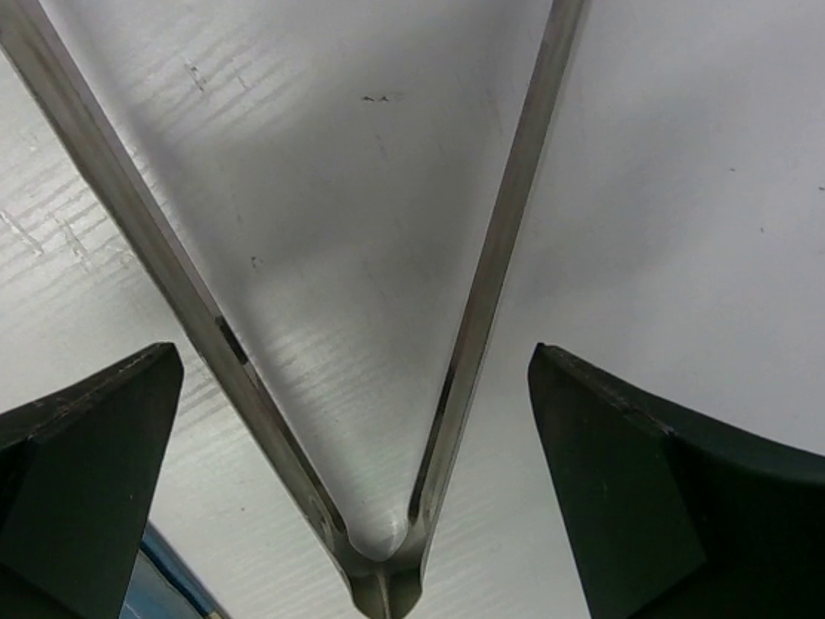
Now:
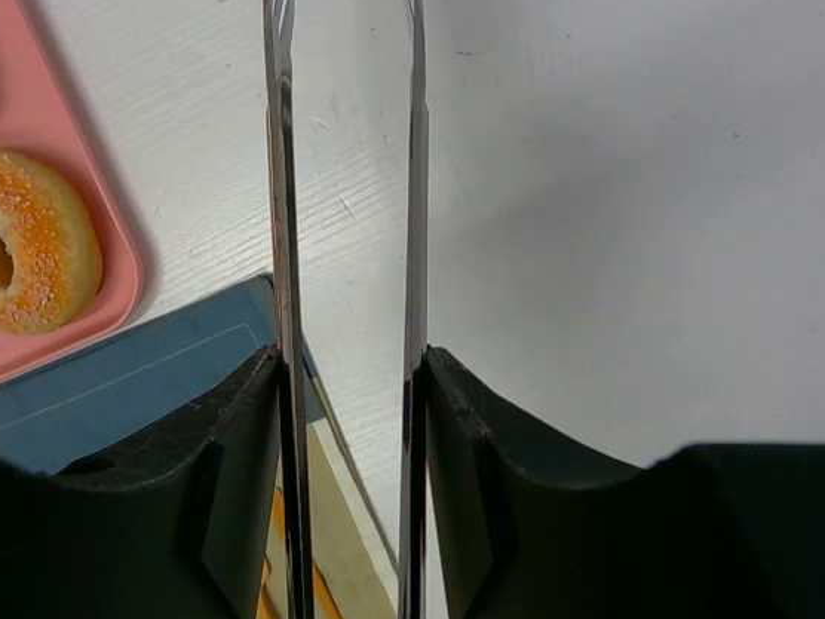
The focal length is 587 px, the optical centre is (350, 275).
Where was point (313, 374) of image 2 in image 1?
[211, 609]
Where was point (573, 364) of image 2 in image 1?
hidden
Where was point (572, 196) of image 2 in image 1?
[570, 315]
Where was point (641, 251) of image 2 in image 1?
[673, 376]
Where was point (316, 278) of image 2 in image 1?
[184, 488]
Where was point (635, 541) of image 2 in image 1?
on the gripper
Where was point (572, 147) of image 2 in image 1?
[567, 242]
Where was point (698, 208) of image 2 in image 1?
[754, 306]
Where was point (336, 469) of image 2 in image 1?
out of view
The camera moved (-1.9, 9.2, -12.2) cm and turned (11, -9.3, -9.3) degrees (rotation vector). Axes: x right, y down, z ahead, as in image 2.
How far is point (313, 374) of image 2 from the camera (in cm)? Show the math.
Same point in image 1: (211, 609)
Lens distortion: small
With the camera's turn undone = (211, 609) rotated by (-11, 9.3, 9.3) degrees = (230, 739)
Shift in y = 739 - 374 = 365 px
Pixels from centre = 739 - 275 = 464 px
Depth = (focal length * move down - pixels from centre * move ahead) / shift = (587 * 9.2 - 464 * (-12.2)) / 365 = (5400.4 - (-5660.8)) / 365 = 11061.2 / 365 = 30.3 cm
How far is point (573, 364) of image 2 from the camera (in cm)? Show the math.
Same point in image 1: hidden, so can't triangulate
Depth ≈ 28.3 cm
